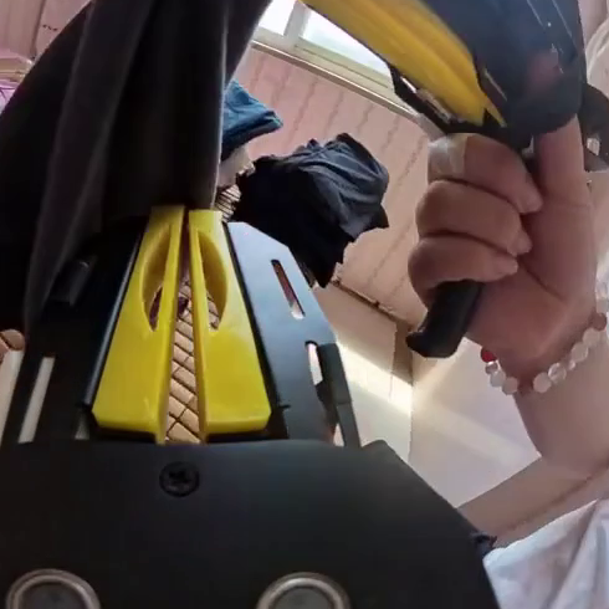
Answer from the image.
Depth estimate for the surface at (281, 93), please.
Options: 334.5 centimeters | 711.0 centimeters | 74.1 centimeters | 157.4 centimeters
157.4 centimeters
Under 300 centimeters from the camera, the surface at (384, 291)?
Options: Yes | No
Yes
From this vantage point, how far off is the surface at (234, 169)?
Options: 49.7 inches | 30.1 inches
30.1 inches
